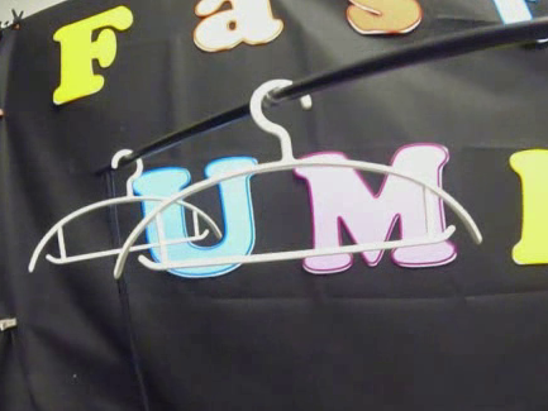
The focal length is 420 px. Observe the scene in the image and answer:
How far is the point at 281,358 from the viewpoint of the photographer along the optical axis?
0.882 m

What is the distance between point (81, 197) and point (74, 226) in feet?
0.311

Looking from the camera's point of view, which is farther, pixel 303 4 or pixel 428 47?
pixel 303 4

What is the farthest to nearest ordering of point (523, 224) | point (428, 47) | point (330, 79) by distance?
point (523, 224)
point (330, 79)
point (428, 47)

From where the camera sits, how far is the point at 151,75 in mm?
960

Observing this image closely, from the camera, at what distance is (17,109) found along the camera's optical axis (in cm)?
101.2

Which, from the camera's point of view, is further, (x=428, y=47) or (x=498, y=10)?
(x=498, y=10)

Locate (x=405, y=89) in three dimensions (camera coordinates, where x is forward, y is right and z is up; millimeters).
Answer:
(870, 306, 310)

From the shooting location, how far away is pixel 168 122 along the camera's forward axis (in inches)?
37.45

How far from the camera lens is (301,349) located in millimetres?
875

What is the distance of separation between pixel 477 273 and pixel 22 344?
1.237m

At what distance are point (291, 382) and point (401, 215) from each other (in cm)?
50.9

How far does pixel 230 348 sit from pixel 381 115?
2.323 ft

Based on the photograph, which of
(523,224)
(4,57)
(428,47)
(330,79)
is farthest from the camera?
(4,57)

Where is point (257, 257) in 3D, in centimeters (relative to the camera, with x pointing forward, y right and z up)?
(39.2, -1.6, -5.7)

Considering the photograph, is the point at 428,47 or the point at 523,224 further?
the point at 523,224

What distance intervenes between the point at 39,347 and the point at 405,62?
1.180 meters

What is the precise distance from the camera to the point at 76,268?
98.5 cm

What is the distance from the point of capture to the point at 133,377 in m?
0.970

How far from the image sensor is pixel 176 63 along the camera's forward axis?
953mm

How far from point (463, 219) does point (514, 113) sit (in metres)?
0.643

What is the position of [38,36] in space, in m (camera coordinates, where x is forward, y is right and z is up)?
(1.015, -0.711, 0.638)

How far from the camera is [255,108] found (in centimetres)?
38.8
